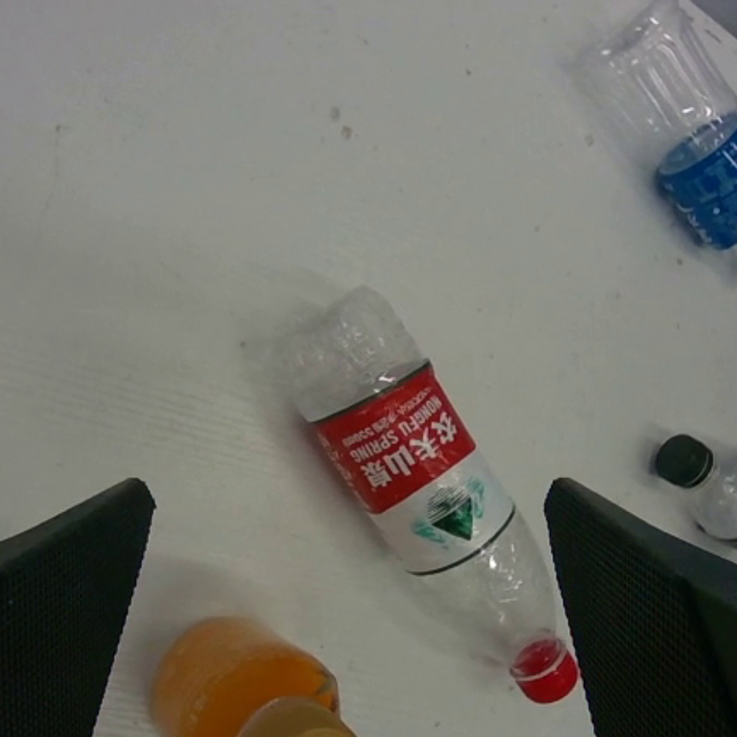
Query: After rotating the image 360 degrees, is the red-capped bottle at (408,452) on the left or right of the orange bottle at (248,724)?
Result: Right
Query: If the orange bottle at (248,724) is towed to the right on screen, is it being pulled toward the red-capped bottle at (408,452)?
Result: Yes
